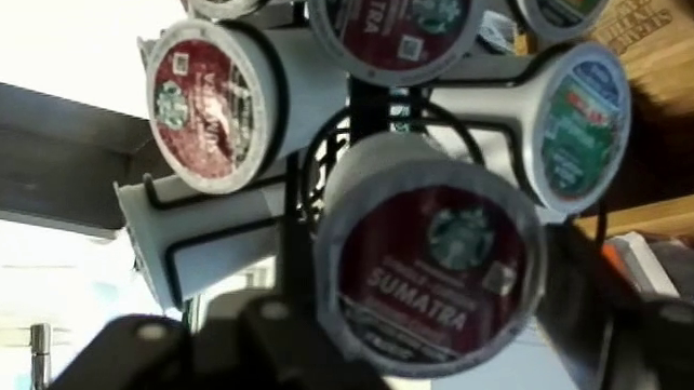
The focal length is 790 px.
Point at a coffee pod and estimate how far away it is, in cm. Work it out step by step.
Location: (416, 268)
Opposite edges: (319, 220), (532, 313)
Span in pixels = sqrt((532 - 319)**2 + (313 - 220)**2) = 232 px
Physical span ~ 4.7 cm
Depth = focal length * physical span / span in pixels = 790 * 4.7 / 232 = 16.0 cm
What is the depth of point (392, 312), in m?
0.161
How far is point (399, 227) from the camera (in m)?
0.157
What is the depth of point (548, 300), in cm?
16.1
